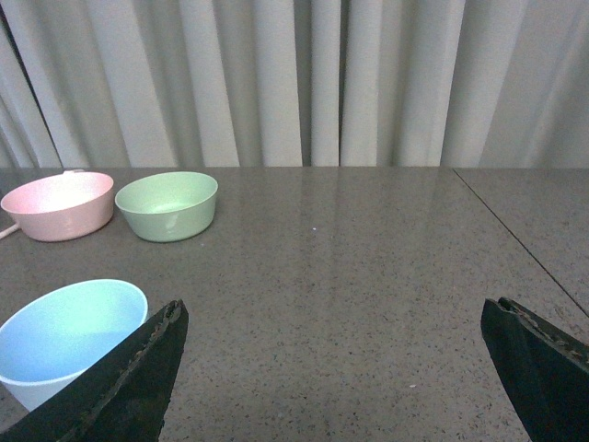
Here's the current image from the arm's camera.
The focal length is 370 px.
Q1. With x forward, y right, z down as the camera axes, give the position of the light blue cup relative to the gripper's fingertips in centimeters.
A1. (13.2, -15.9, 4.8)

